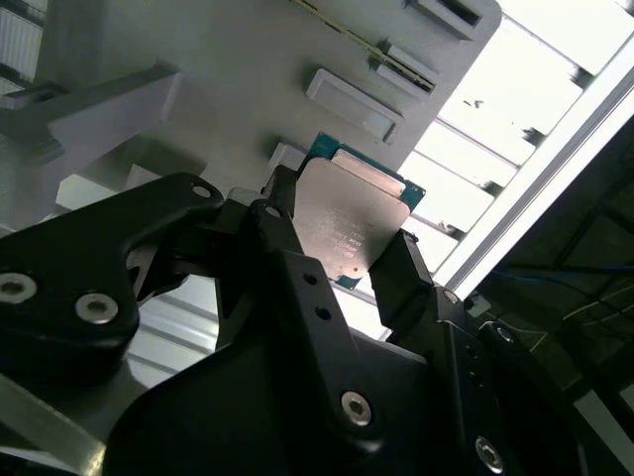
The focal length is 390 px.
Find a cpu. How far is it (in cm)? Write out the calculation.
Location: (347, 223)
Endpoints: (295, 186), (389, 241)
Apparent size = sqrt((389 - 295)^2 + (241 - 186)^2) = 109 px
Physical size: about 4.1 cm
Depth = focal length * physical size / apparent size = 390 * 4.1 / 109 = 14.7 cm
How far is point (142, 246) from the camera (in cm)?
8.2
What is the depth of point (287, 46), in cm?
21.7
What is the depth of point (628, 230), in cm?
114.6
